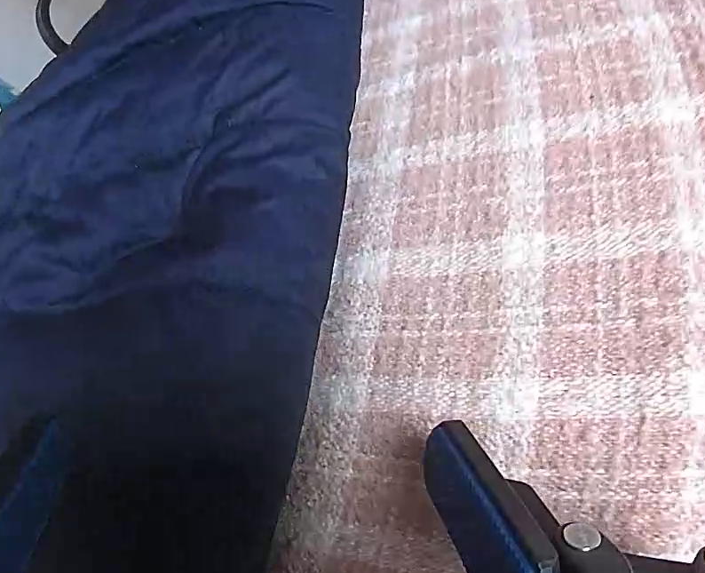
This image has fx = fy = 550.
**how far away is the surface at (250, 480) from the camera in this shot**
13.1 cm

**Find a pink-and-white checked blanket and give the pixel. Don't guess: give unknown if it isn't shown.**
(679, 188)

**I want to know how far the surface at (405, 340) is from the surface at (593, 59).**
11.1 cm

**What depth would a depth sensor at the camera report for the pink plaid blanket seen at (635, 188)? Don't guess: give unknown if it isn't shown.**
13.6 cm

